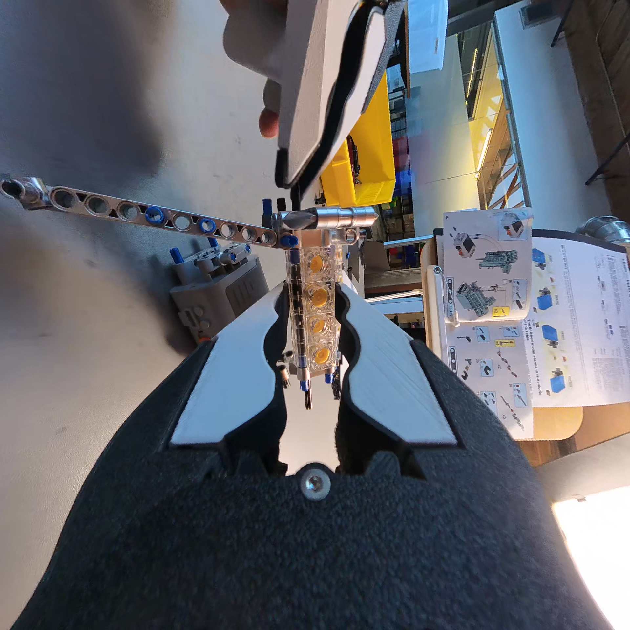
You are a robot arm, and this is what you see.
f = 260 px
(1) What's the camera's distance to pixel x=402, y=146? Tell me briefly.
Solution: The camera is separated from pixel x=402, y=146 by 186.2 inches.
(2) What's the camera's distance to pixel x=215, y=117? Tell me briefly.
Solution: The camera is separated from pixel x=215, y=117 by 7.5 inches.
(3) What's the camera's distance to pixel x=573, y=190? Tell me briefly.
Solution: The camera is separated from pixel x=573, y=190 by 133.3 inches.
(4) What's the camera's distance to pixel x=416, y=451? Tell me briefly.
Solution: The camera is separated from pixel x=416, y=451 by 2.4 inches.
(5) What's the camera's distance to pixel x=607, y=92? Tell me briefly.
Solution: The camera is separated from pixel x=607, y=92 by 130.8 inches.
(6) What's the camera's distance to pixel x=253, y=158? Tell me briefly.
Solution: The camera is separated from pixel x=253, y=158 by 9.3 inches.
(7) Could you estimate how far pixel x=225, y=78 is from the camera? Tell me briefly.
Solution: Along the camera's viewing axis, pixel x=225, y=78 is 8.1 inches out.
